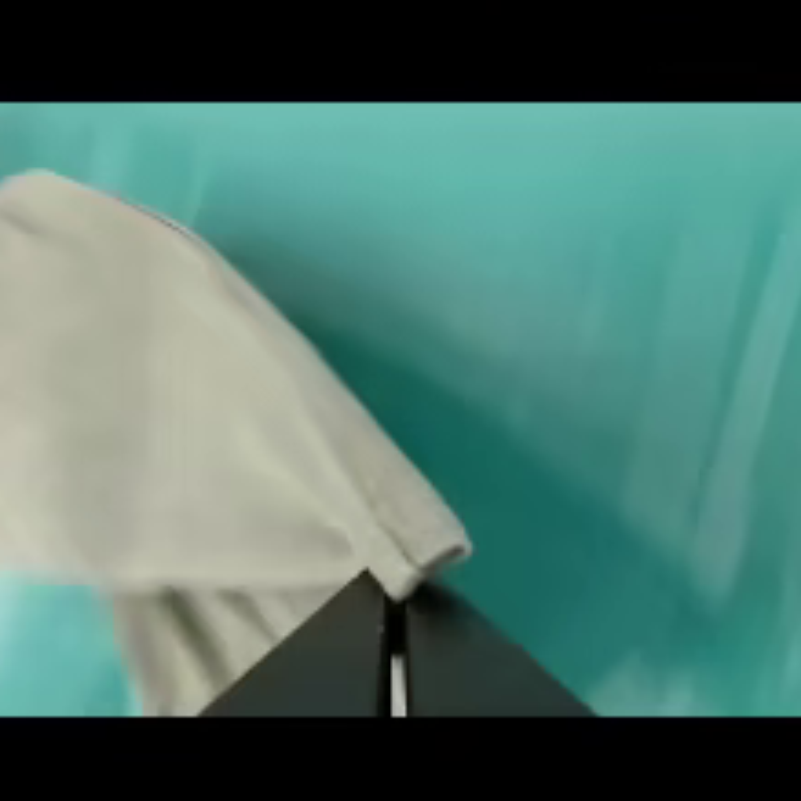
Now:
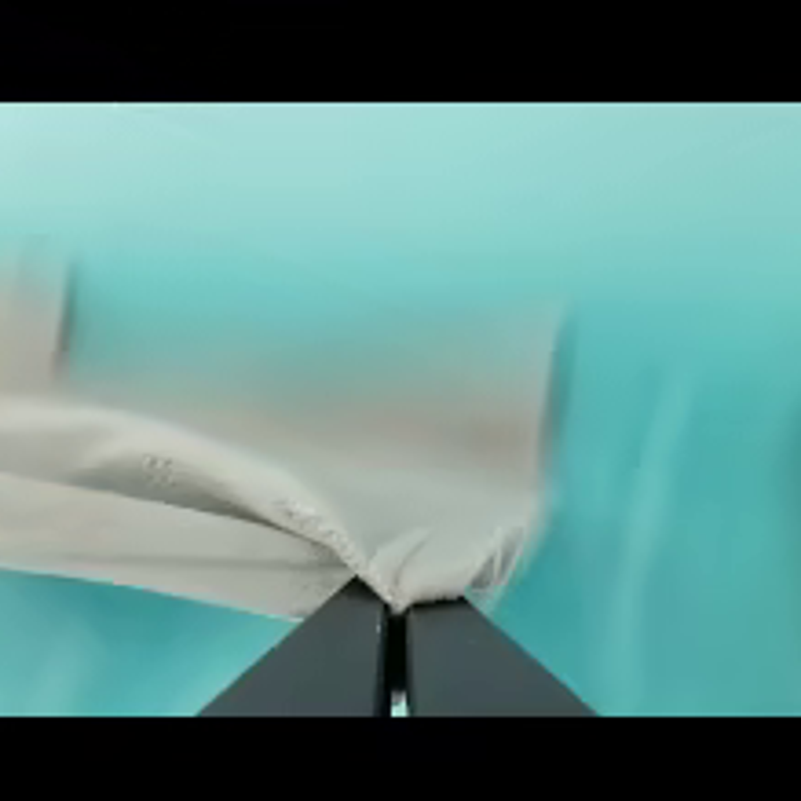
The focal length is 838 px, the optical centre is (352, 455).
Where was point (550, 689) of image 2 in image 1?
on the gripper
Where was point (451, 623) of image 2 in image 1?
on the gripper
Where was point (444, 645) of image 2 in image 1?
on the gripper
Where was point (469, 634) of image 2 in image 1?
on the gripper
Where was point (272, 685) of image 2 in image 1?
on the gripper
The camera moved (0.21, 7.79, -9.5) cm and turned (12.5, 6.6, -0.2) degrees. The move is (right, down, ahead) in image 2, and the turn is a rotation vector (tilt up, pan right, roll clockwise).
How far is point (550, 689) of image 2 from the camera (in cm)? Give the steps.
Match in image 1: it moves with the camera, so can't triangulate
Depth by eye ≈ 10.9 cm
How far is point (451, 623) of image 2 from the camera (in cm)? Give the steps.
Match in image 1: it moves with the camera, so can't triangulate
Depth by eye ≈ 13.4 cm
